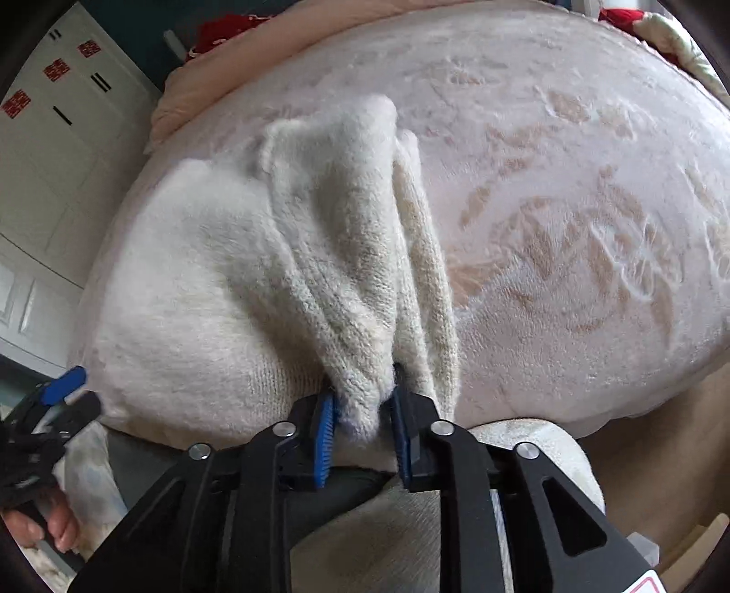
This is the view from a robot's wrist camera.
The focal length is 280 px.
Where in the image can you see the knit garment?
(346,273)
